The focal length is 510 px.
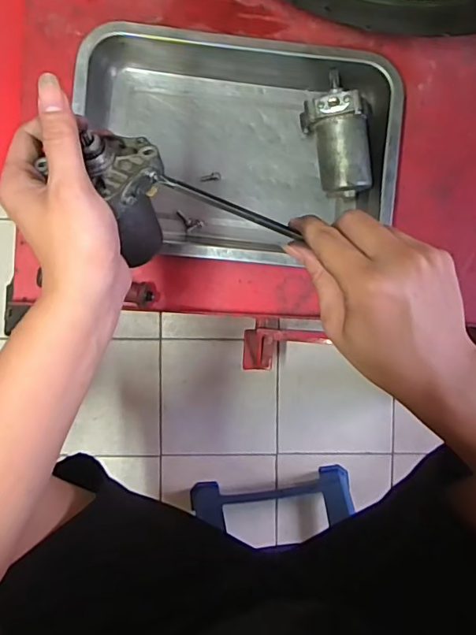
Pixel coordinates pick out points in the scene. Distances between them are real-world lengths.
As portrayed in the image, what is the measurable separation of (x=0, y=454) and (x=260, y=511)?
63.0cm

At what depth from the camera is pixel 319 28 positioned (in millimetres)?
523

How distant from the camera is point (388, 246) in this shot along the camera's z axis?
29.4cm

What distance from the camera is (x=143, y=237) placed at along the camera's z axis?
364mm

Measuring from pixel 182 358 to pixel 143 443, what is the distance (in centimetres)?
15.6

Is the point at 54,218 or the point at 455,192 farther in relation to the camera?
the point at 455,192

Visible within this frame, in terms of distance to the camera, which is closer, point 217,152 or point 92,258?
point 92,258

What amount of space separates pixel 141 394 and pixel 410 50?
622 mm

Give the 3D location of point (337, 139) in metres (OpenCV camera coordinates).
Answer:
(0.094, -0.168, 0.478)

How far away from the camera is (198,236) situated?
519mm

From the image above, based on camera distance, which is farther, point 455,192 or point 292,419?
point 292,419

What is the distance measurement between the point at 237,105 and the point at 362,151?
0.141 m

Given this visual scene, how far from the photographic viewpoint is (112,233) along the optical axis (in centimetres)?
31.1

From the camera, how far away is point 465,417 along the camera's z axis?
0.303m

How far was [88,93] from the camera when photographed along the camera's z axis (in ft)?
1.605

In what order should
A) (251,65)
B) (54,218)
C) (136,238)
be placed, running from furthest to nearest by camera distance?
(251,65)
(136,238)
(54,218)

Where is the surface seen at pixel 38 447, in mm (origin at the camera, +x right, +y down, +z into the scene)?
(-125, 81, 318)

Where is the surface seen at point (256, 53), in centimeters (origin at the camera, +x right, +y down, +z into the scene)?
(1.9, -26.4, 50.7)

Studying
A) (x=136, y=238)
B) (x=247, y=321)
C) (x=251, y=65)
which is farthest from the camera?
(x=247, y=321)

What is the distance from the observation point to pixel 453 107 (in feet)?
1.711

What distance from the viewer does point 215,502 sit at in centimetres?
79.1

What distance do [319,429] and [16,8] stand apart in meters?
0.705

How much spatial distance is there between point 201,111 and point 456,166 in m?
0.270
